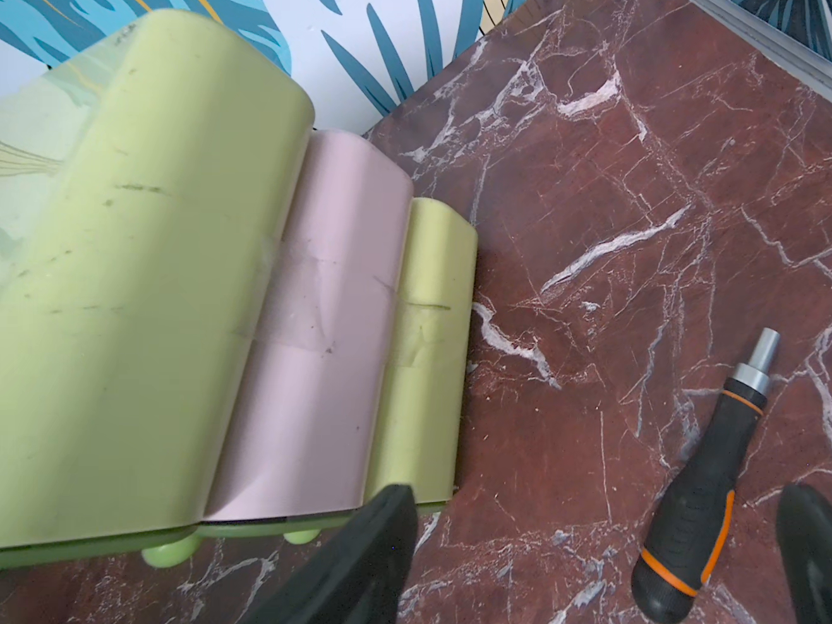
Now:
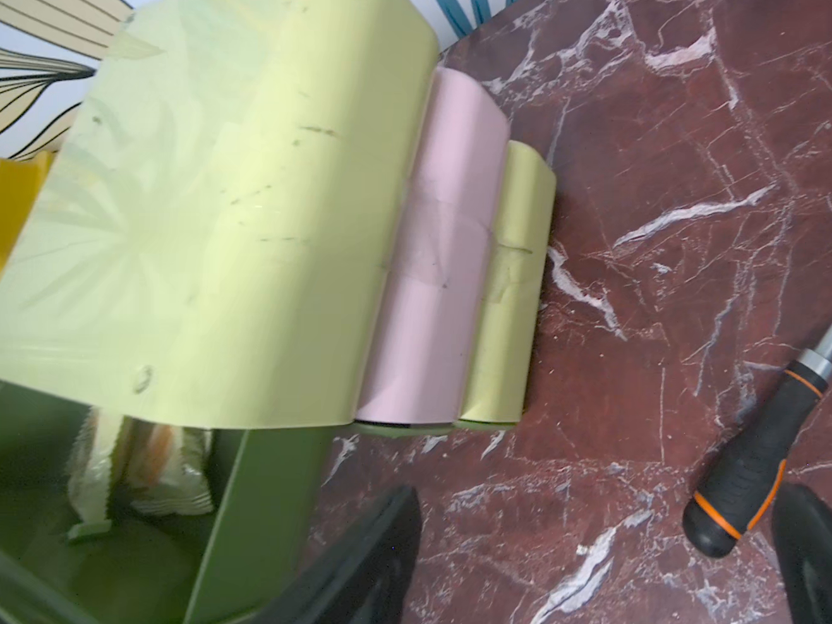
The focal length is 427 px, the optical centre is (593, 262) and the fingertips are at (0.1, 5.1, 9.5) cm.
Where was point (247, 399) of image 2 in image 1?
[17, 507]
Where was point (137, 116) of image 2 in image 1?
out of view
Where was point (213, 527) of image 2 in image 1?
out of view
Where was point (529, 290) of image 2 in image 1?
[451, 349]
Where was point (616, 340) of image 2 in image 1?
[551, 389]
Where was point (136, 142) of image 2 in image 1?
out of view
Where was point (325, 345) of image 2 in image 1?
[153, 431]
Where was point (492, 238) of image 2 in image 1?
[396, 296]
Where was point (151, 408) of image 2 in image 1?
out of view
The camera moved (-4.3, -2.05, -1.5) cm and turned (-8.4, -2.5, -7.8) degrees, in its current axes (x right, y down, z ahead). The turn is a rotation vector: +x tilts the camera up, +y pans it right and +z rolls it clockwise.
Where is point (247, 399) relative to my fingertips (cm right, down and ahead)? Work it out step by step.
Same point in image 1: (17, 507)
Lens distortion: small
Corrected for the turn = (17, 507) rotated by (8.4, 2.5, 7.8) degrees = (75, 351)
Shift in x = 75 − 247 = -172 px
Pixels from centre = 75 − 593 = -518 px
Depth = (focal length × move right − pixels from centre × move ahead) / shift = (427 × (-4.3) − (-518) × (-1.5)) / (-172) = (-1836.1 − 777) / (-172) = -2613.1 / (-172) = 15.2 cm
Right of the camera ≈ -12.4 cm
Down from the camera ≈ 4.6 cm
Offset = (right, down, depth) − fingertips = (-12.4, 4.6, 15.2) − (0.1, 5.1, 9.5) = (-12.5, -0.5, 5.7) cm
Between the fingers? no
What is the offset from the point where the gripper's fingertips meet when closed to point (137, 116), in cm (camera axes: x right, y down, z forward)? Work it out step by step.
Same point in image 1: out of view, so can't triangulate
Depth ≈ 20.0 cm
Right of the camera ≈ -21.5 cm
Down from the camera ≈ -6.4 cm
Offset = (right, down, depth) − fingertips = (-21.5, -6.4, 20.0) − (0.1, 5.1, 9.5) = (-21.6, -11.5, 10.5) cm
Between the fingers? no
